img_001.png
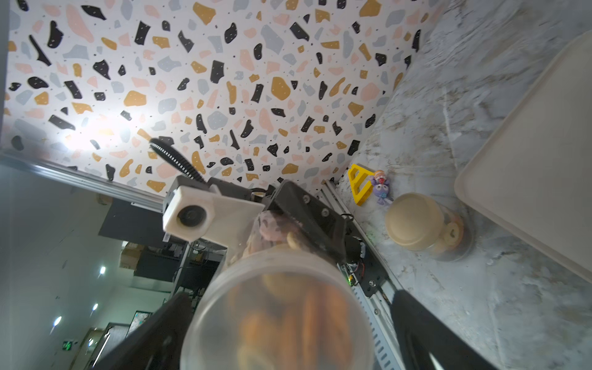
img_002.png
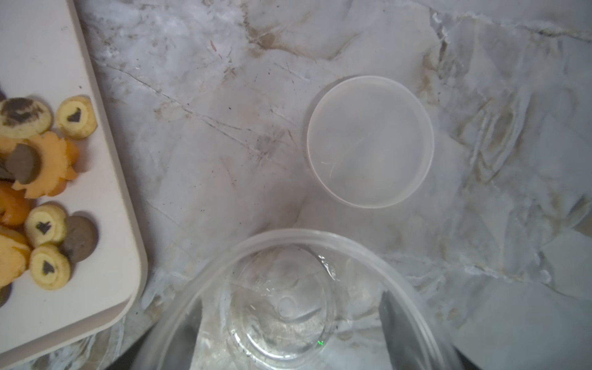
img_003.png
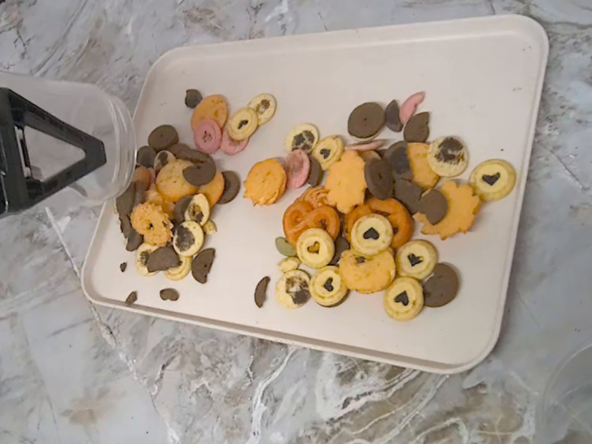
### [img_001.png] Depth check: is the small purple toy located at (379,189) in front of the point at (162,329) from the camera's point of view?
No.

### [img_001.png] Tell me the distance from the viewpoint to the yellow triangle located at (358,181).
61 cm.

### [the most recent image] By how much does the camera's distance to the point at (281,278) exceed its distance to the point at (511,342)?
7 cm.

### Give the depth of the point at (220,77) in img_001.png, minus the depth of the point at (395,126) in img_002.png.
45 cm.

